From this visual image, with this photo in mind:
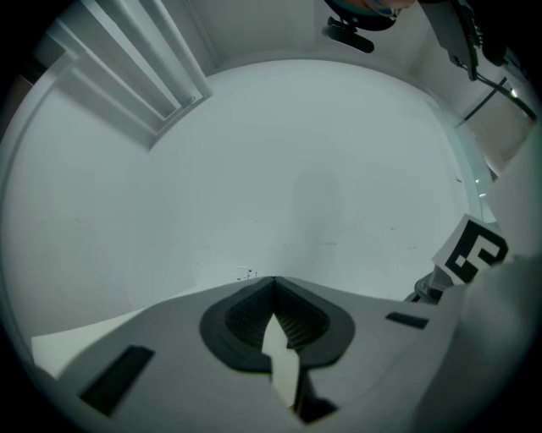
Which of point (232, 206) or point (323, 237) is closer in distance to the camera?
point (323, 237)

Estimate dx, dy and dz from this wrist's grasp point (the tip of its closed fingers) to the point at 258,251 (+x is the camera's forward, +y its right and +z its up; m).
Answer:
(0.342, -0.053, -0.075)

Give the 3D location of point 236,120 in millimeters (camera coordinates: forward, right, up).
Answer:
(562, -179, 499)

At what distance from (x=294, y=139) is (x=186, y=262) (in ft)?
2.33

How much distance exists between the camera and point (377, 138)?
0.45 m

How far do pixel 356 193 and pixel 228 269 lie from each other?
0.57 meters

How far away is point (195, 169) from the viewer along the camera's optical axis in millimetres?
543

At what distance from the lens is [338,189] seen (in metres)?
0.45

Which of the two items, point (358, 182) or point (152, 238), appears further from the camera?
point (152, 238)

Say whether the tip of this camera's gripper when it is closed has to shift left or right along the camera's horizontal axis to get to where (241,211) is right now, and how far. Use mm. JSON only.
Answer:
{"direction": "left", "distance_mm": 120}

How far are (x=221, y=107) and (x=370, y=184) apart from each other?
0.89 metres

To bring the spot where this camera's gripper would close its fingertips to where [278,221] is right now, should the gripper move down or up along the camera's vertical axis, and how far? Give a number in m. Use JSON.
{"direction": "up", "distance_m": 0.032}

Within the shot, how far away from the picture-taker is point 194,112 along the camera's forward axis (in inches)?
24.80

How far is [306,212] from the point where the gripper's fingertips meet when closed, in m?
0.37

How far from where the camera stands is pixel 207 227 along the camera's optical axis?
490mm

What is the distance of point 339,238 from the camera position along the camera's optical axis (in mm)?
421

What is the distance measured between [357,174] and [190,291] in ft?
2.81

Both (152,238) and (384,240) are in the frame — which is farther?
(152,238)

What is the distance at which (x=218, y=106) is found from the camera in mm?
604

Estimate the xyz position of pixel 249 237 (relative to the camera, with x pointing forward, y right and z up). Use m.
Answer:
(0.464, -0.080, -0.078)

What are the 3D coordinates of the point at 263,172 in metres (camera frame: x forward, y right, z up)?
(0.495, -0.029, 0.174)

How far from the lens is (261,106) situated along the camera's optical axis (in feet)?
1.83

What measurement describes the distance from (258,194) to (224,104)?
0.65 meters

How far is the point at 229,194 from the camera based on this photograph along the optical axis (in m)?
0.50

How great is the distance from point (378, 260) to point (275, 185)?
0.49 m
